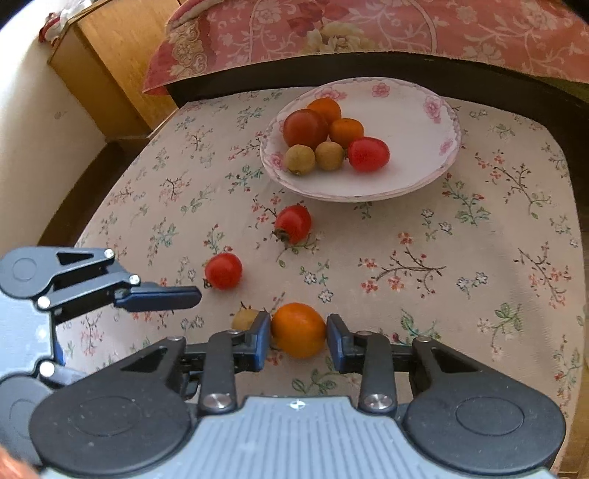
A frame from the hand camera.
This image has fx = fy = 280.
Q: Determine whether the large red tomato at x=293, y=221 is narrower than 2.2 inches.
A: yes
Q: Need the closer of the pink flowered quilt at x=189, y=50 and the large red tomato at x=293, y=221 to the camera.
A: the large red tomato
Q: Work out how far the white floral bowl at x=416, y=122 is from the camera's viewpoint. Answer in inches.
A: 8.9 inches
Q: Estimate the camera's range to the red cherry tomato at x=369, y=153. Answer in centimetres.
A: 20.2 centimetres
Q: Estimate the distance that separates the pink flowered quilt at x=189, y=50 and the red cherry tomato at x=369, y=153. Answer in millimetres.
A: 375 millimetres
